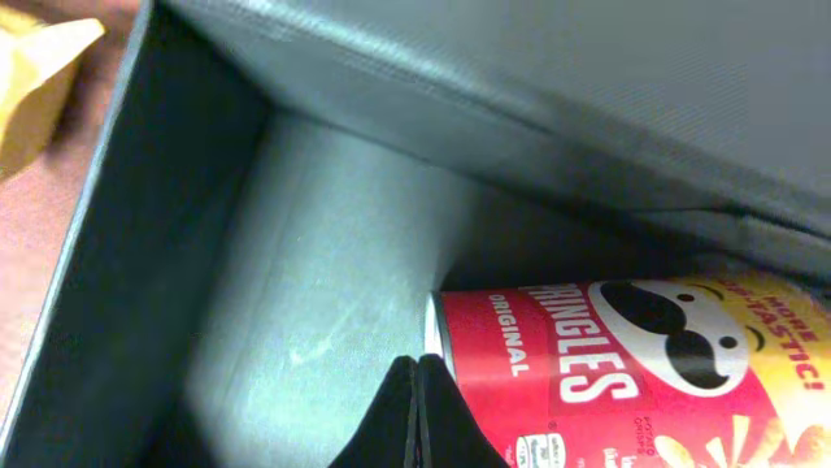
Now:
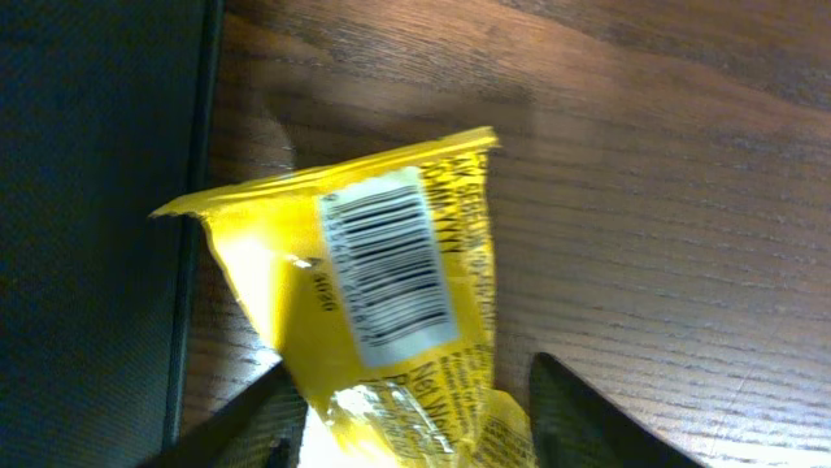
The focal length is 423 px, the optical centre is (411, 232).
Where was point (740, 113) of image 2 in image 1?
out of view
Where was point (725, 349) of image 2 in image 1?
out of view
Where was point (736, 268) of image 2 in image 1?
out of view
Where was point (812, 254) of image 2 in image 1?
out of view
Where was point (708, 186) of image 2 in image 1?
out of view
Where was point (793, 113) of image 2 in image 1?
out of view
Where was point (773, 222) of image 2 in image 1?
out of view
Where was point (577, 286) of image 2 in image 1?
out of view
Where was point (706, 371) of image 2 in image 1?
out of view
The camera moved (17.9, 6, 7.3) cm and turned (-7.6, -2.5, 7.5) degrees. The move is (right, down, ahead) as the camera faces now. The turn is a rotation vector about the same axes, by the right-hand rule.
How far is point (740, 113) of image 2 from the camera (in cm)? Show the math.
Same point in image 1: out of view, so can't triangulate
Estimated depth: about 10.1 cm
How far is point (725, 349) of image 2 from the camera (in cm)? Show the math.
Same point in image 1: out of view, so can't triangulate
Estimated depth: about 11.2 cm
